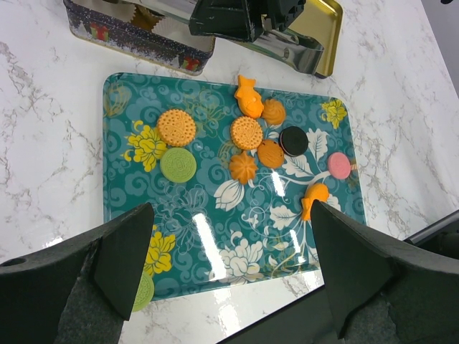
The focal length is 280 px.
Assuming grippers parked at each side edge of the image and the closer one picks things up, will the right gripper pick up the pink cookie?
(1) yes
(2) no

(1) yes

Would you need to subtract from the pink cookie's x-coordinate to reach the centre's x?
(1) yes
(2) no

(1) yes

